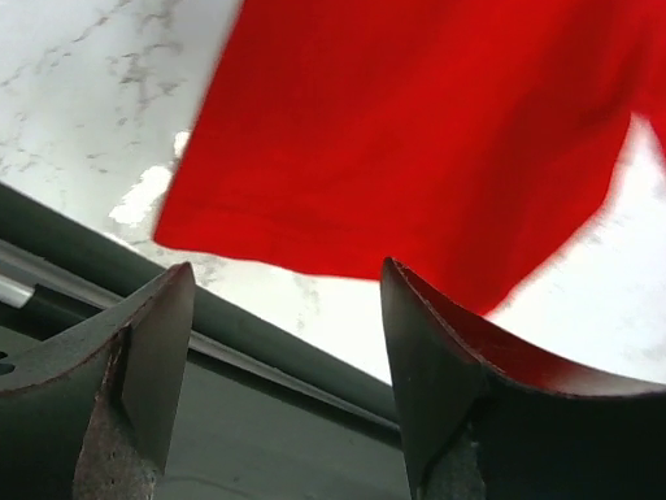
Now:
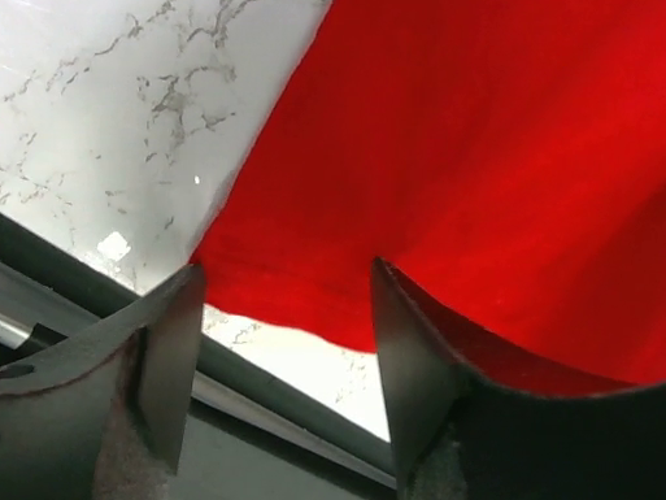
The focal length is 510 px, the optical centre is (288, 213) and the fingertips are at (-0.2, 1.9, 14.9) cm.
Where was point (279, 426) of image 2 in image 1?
[257, 367]
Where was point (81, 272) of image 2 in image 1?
[71, 231]
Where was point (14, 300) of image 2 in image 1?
[17, 266]
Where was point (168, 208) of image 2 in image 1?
[139, 164]
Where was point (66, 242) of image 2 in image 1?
[58, 203]
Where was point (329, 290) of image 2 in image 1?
[278, 222]
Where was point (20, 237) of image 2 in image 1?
[16, 210]
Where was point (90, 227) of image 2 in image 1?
[77, 188]
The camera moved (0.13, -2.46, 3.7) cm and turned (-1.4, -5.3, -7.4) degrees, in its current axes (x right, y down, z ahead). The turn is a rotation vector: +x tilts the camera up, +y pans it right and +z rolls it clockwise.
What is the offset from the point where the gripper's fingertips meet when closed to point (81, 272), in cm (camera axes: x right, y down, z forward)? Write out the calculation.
Match in image 1: (71, 231)
Lens distortion: small
Corrected for the turn = (71, 231) rotated by (1.4, 5.3, 7.4) degrees = (125, 194)
Parallax in y = 194 - 272 = -78 px
Pixels from centre = 194 - 213 = -19 px
Depth = (focal length × move down - pixels from centre × move ahead) / parallax = (510 × (-2.46) - (-19) × 3.7) / (-78) = (-1254.6 - (-70.3)) / (-78) = -1184.3 / (-78) = 15.2 cm
Right of the camera = (x - centre x) × depth / focal length = (81 - 288) × 15.2 / 510 = -6.2 cm
Down from the camera = (y - centre y) × depth / focal length = (272 - 213) × 15.2 / 510 = 1.8 cm
From the fingertips = (right, down, depth) - fingertips = (-6.2, 1.8, 15.2) - (-0.2, 1.9, 14.9) = (-6.0, -0.1, 0.3) cm
Between the fingers? no
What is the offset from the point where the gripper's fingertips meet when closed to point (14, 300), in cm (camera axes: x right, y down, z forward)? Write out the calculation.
Match in image 1: (17, 266)
Lens distortion: small
Corrected for the turn = (17, 266) rotated by (1.4, 5.3, 7.4) degrees = (72, 221)
Parallax in y = 221 - 300 = -79 px
Pixels from centre = 221 - 213 = 8 px
Depth = (focal length × move down - pixels from centre × move ahead) / parallax = (510 × (-2.46) - 8 × 3.7) / (-79) = (-1254.6 - 29.6) / (-79) = -1284.2 / (-79) = 16.3 cm
Right of the camera = (x - centre x) × depth / focal length = (14 - 288) × 16.3 / 510 = -8.8 cm
Down from the camera = (y - centre y) × depth / focal length = (300 - 213) × 16.3 / 510 = 2.8 cm
From the fingertips = (right, down, depth) - fingertips = (-8.8, 2.8, 16.3) - (-0.2, 1.9, 14.9) = (-8.6, 0.9, 1.4) cm
Between the fingers? no
